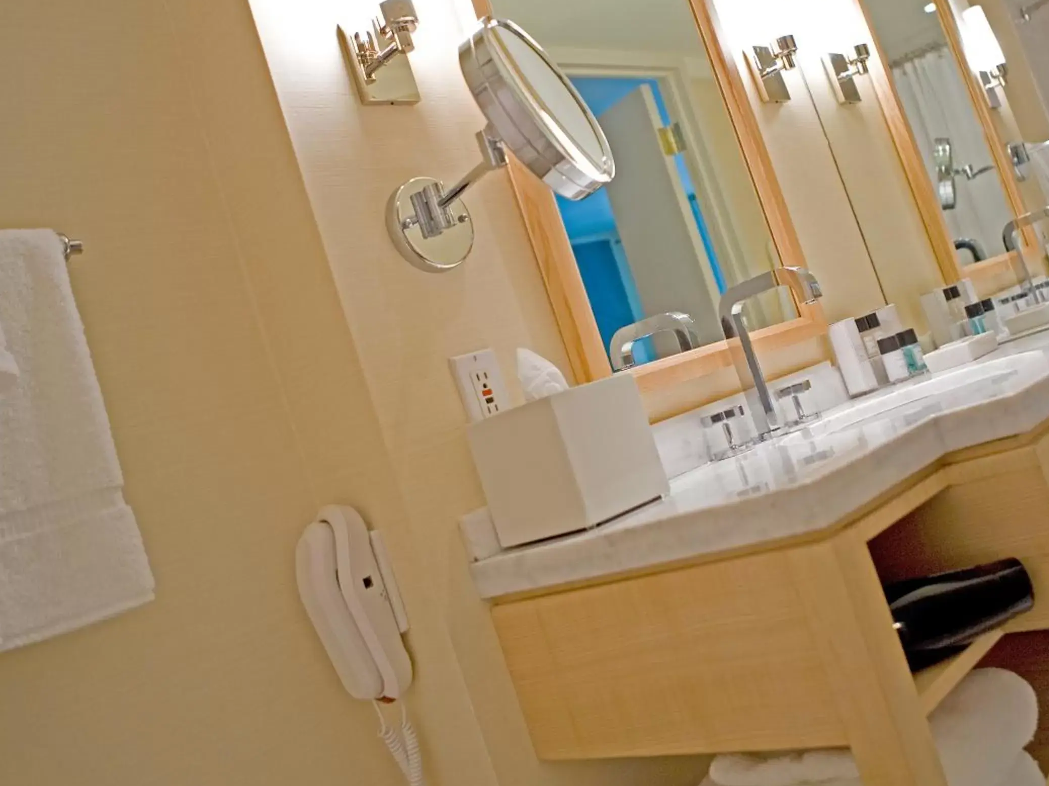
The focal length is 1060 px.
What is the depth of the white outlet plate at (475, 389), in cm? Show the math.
Opposite edges: (469, 352), (492, 415)
Physical size ≈ 7.7 cm
Size in pixels = √((492 - 469)² + (415 - 352)²) = 67 px
Depth = focal length × physical size / size in pixels = 1060 × 7.7 / 67 = 121.8 cm
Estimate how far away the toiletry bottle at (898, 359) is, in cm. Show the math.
Opposite edges: (894, 334), (909, 378)
Physical size ≈ 8.4 cm
Size in pixels = √((909 - 894)² + (378 - 334)²) = 46 px
Depth = focal length × physical size / size in pixels = 1060 × 8.4 / 46 = 193.6 cm
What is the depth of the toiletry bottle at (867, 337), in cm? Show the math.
Opposite edges: (864, 314), (877, 355)
Physical size ≈ 7.8 cm
Size in pixels = √((877 - 864)² + (355 - 314)²) = 43 px
Depth = focal length × physical size / size in pixels = 1060 × 7.8 / 43 = 192.3 cm
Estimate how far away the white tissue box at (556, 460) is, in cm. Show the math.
Opposite edges: (482, 491), (653, 434)
Physical size ≈ 18.5 cm
Size in pixels = √((653 - 482)² + (491 - 434)²) = 180 px
Depth = focal length × physical size / size in pixels = 1060 × 18.5 / 180 = 108.9 cm
